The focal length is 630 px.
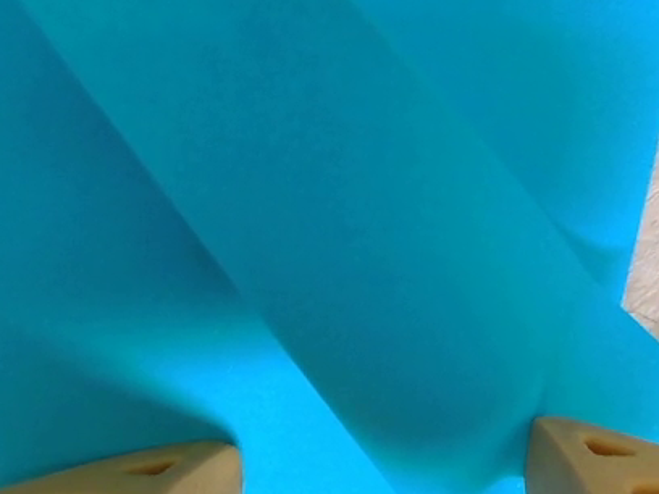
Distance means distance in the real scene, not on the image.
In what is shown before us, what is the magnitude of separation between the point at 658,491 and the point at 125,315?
6.3 centimetres

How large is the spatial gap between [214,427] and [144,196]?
3.4 centimetres

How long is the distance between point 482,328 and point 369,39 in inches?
1.59

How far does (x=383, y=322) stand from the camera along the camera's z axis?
0.257 feet

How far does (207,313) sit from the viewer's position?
7.5cm

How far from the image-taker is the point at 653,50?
7.2 centimetres

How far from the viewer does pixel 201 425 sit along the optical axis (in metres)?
0.084

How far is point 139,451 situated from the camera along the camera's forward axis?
85 millimetres

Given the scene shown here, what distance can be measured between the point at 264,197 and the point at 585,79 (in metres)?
0.040

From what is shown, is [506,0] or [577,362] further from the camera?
[577,362]

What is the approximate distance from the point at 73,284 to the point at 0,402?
1.6cm

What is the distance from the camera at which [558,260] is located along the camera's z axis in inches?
3.24

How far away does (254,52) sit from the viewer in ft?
0.197

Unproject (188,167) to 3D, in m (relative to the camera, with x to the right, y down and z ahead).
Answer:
(-0.014, -0.008, 0.064)

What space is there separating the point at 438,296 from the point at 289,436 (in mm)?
30

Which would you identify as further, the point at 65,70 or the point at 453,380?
the point at 453,380

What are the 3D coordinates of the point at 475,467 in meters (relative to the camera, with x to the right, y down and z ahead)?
(0.021, 0.032, 0.091)

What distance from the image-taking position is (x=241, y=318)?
0.252ft

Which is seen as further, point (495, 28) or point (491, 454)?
point (491, 454)

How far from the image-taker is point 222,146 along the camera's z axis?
6.4 cm

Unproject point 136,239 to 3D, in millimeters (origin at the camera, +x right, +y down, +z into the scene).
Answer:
(-21, -1, 68)
